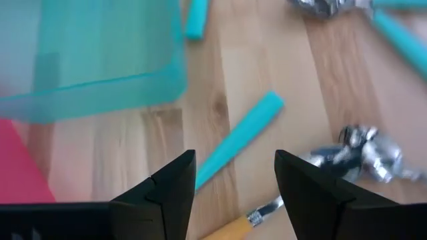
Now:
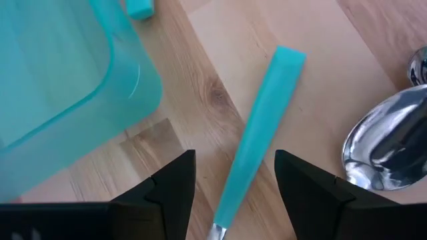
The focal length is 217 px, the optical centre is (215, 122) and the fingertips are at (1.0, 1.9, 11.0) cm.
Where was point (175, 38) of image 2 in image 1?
[207, 59]
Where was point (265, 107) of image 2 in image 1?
[247, 124]
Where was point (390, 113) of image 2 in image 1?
[334, 153]
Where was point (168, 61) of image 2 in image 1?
[197, 72]
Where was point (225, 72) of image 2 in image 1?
[231, 93]
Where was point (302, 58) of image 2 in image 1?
[281, 103]
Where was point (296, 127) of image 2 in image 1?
[263, 145]
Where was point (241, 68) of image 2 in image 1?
[242, 95]
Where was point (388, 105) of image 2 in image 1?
[333, 149]
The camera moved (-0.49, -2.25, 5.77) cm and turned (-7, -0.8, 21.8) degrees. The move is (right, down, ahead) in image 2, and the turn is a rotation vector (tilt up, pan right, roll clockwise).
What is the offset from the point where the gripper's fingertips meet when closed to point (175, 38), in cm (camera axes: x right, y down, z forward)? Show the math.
Same point in image 1: (207, 59)
Lens distortion: small
With the camera's turn undone = (207, 59) rotated by (7, 0.8, -21.8) degrees = (181, 37)
Disparity in x = 181 − 175 = 6 px, too small to triangulate
Depth ≈ 15.3 cm
Right of the camera = (x − centre x) × depth / focal length = (175 − 215) × 15.3 / 217 = -2.8 cm
Down from the camera = (y − centre y) × depth / focal length = (38 − 122) × 15.3 / 217 = -5.9 cm
Offset = (right, down, depth) − fingertips = (-2.8, -5.9, 15.3) − (1.0, 1.9, 11.0) = (-3.8, -7.8, 4.3) cm
Between the fingers? no
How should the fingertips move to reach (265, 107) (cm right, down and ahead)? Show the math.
Same point in image 1: (247, 124)
Lens distortion: small
With the camera's turn undone = (247, 124) rotated by (7, 0.8, -21.8) degrees = (244, 85)
Disparity in y = 85 − 107 = -22 px
Pixels from centre = 85 − 122 = -37 px
Depth = (focal length × move down − pixels from centre × move ahead) / disparity = (217 × (-2.25) − (-37) × 5.77) / (-22) = (-488.25 − (-213.49)) / (-22) = -274.76 / (-22) = 12.5 cm
Right of the camera = (x − centre x) × depth / focal length = (265 − 215) × 12.5 / 217 = 2.9 cm
Down from the camera = (y − centre y) × depth / focal length = (107 − 122) × 12.5 / 217 = -0.9 cm
Offset = (right, down, depth) − fingertips = (2.9, -0.9, 12.5) − (1.0, 1.9, 11.0) = (1.9, -2.8, 1.5) cm
Between the fingers? no
